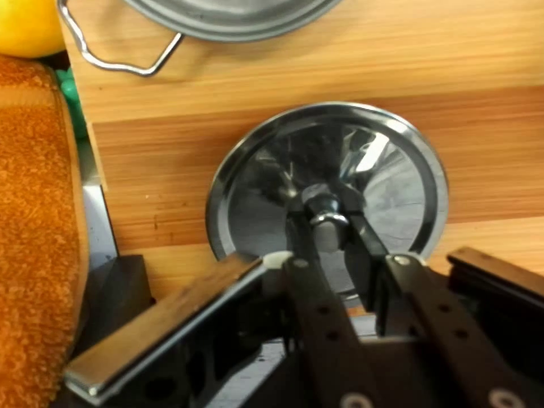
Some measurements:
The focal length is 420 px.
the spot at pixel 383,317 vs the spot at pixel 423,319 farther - the spot at pixel 383,317
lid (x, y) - 319,153
